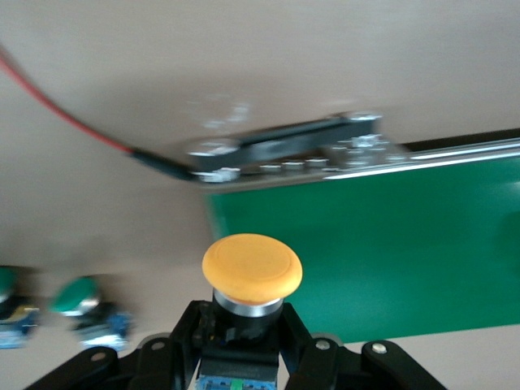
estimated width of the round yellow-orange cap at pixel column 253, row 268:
0.040 m
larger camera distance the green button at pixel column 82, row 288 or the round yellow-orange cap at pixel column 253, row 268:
the green button
